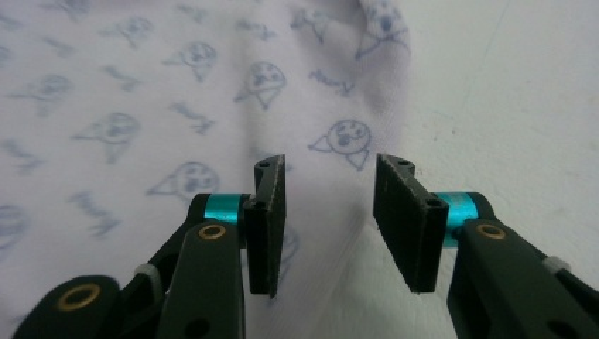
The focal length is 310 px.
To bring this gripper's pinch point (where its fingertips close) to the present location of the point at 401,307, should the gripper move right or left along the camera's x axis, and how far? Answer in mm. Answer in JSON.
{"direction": "right", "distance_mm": 27}

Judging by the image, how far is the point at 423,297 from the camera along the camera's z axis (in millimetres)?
109

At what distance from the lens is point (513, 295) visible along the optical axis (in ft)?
0.162

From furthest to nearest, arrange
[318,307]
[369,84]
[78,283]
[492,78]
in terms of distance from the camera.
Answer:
[492,78]
[369,84]
[318,307]
[78,283]

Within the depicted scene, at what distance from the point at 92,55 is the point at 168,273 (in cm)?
17.0

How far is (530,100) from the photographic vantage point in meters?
0.153

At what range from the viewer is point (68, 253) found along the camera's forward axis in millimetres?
119

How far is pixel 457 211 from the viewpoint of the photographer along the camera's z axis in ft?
0.240

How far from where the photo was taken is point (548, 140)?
141mm

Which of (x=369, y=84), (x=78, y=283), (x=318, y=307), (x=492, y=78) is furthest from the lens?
(x=492, y=78)

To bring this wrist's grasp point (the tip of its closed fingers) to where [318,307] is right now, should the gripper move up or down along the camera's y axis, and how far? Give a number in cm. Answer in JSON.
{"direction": "down", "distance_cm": 4.2}

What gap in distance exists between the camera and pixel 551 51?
0.171 m

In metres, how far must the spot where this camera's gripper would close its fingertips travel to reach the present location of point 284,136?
0.030

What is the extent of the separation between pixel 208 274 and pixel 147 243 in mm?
77

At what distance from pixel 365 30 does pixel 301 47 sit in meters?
0.033

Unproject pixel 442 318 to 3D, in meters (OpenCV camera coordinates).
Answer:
(0.050, 0.052, 0.105)

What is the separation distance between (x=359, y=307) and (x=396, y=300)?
0.013 meters

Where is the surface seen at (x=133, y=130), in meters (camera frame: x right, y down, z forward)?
(-0.081, -0.019, 0.150)

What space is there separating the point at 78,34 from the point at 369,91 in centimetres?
18.3

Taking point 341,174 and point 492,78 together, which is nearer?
point 341,174

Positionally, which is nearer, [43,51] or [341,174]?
[341,174]

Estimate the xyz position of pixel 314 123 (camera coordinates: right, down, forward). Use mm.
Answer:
(6, -19, 130)

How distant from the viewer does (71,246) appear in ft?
0.397

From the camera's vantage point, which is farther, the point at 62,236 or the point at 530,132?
the point at 530,132

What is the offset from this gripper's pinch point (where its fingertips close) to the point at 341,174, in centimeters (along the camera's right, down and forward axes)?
(0.7, -0.4, 0.6)

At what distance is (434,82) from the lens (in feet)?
0.528

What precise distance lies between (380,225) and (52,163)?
0.148 metres
